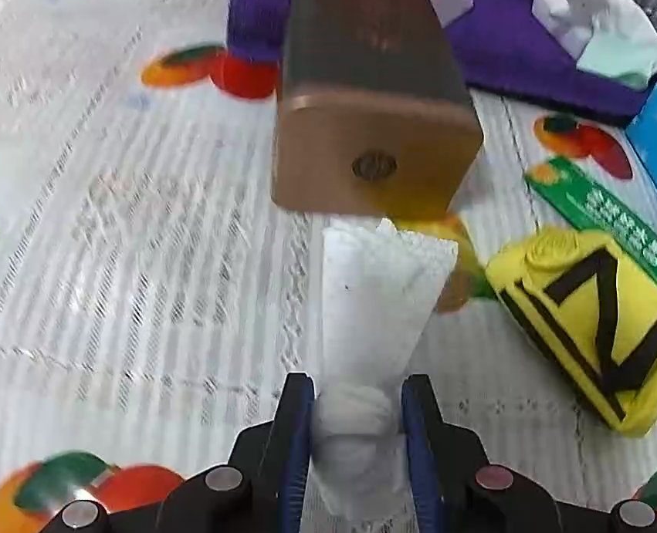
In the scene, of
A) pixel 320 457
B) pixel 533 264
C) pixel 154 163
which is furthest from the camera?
pixel 154 163

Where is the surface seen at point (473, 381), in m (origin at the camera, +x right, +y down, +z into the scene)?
(0.057, 0.046, 0.179)

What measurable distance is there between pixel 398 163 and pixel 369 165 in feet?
0.04

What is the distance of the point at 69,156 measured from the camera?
0.21 metres

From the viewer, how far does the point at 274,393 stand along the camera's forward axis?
165 millimetres

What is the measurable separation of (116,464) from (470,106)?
18.7 centimetres

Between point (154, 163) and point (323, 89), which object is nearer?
point (323, 89)

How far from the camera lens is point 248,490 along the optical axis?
2.86 inches

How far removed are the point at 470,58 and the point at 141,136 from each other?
198 millimetres

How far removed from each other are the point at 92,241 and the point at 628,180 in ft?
1.05

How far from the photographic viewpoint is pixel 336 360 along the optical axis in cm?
12.7

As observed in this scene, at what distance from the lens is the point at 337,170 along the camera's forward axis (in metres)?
0.19

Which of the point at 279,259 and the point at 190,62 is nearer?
the point at 279,259

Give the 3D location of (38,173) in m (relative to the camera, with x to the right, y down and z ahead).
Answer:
(-0.144, -0.046, 0.200)

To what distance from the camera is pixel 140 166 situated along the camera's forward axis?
211 mm

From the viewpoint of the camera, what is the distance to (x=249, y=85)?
0.25m

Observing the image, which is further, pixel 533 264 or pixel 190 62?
pixel 190 62

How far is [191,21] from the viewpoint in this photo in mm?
284

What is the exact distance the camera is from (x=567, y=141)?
280mm

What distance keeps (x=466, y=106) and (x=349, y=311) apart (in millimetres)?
100

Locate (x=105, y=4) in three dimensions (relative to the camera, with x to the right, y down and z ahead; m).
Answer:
(-0.169, -0.194, 0.286)

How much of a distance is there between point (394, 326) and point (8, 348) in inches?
5.79

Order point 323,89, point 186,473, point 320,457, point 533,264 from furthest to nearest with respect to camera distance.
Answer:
point 533,264 → point 323,89 → point 186,473 → point 320,457
